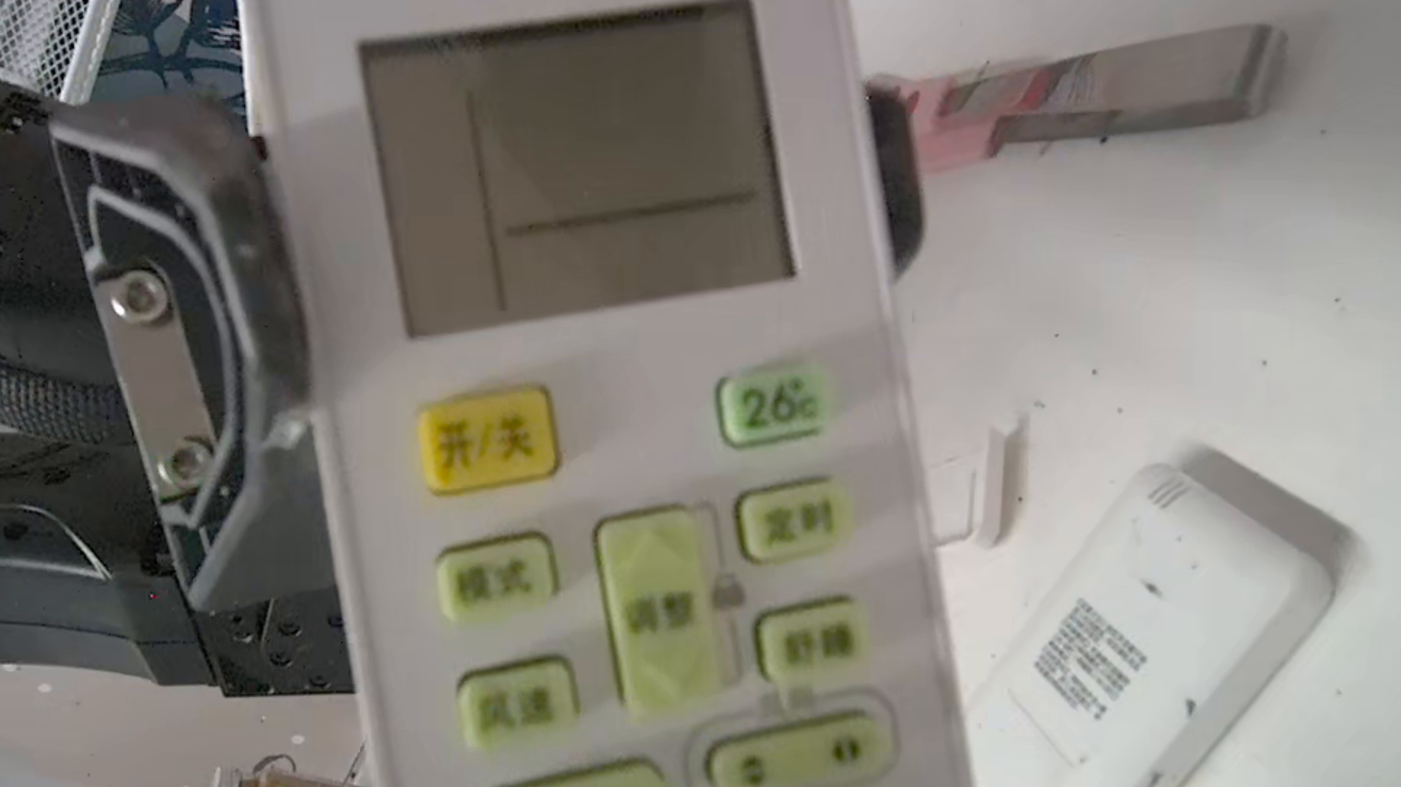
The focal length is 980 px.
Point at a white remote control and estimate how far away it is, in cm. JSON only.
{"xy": [738, 655], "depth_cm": 7.7}
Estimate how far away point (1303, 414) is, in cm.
23.3
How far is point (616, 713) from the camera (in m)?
0.077
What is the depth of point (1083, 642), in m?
0.245
